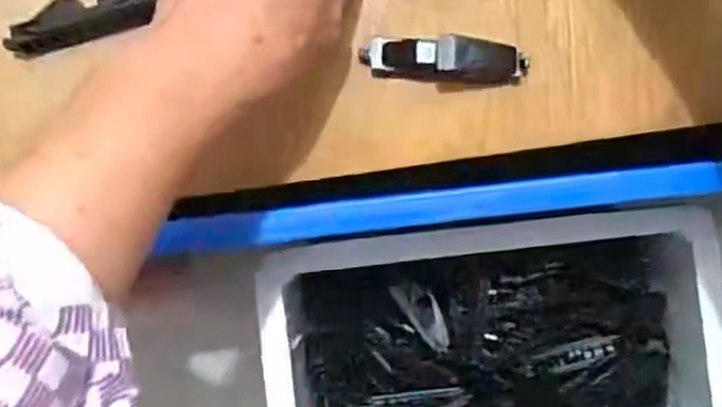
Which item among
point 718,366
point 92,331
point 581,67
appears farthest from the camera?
point 718,366

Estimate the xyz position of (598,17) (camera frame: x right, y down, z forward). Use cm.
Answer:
(12.3, -9.6, 37.9)

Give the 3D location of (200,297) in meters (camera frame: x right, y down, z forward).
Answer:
(-0.146, 0.087, 0.727)

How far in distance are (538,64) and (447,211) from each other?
99mm

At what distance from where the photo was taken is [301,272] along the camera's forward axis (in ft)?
1.669

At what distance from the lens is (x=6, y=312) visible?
240 millimetres

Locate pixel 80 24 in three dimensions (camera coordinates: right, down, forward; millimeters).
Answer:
(-135, -87, 383)

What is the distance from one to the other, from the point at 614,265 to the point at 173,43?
0.344 m

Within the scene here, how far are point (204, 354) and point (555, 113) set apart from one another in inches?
18.30

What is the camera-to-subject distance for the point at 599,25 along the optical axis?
378 mm

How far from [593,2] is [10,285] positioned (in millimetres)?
293

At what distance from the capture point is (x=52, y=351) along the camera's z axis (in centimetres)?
24.9

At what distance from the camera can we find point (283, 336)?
500 mm

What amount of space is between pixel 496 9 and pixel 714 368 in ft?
0.922

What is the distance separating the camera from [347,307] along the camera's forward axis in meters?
0.517

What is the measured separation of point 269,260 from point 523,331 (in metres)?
0.179

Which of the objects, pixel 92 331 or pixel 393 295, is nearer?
pixel 92 331

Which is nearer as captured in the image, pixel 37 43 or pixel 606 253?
pixel 37 43

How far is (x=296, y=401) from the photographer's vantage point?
497 millimetres

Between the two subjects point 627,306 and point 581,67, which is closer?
point 581,67

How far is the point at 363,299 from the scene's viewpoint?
1.707ft

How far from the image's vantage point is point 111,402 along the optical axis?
270mm

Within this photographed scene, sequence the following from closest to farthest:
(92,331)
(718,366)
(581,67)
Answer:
(92,331) < (581,67) < (718,366)
